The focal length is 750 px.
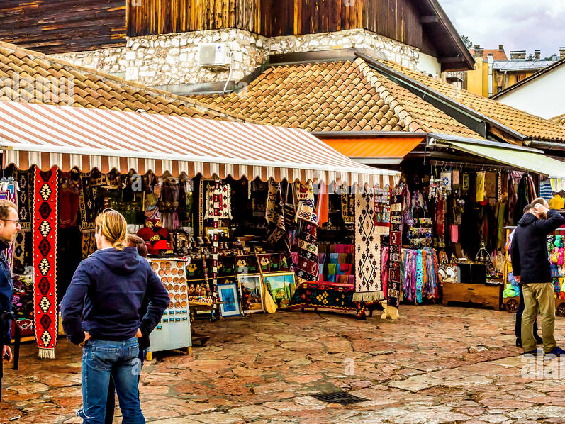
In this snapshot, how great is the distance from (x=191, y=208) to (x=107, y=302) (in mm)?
7792

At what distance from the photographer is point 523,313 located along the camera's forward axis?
8.73 meters

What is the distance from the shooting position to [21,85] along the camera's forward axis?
34.4 ft

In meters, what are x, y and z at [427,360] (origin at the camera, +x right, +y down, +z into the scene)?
(1.65, 1.70, 8.43)

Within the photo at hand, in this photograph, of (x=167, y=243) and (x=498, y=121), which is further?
(x=498, y=121)

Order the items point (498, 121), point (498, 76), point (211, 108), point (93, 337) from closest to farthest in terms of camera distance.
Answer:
point (93, 337) → point (211, 108) → point (498, 121) → point (498, 76)

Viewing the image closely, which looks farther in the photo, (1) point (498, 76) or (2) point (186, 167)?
(1) point (498, 76)

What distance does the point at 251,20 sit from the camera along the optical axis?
659 inches

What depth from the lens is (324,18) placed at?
55.3ft

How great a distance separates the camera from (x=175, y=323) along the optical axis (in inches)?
349

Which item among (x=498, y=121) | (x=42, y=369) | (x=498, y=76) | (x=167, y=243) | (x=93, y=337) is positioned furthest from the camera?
(x=498, y=76)

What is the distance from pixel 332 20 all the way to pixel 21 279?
32.5 ft

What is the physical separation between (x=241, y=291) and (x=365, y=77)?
19.1 feet

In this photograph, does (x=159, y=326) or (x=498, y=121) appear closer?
(x=159, y=326)

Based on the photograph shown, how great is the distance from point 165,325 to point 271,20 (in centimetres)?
1063

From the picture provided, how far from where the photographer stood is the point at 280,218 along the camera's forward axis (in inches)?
506

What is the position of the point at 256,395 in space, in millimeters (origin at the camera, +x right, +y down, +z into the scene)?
(-242, 1715, 7049)

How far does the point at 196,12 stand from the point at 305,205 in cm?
642

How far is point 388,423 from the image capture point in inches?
237

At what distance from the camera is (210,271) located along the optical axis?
11453 mm

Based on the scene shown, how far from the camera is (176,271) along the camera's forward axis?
901 cm

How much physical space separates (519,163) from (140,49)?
9.17m

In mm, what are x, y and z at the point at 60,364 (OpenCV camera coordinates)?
(-2384, 1651, 8327)
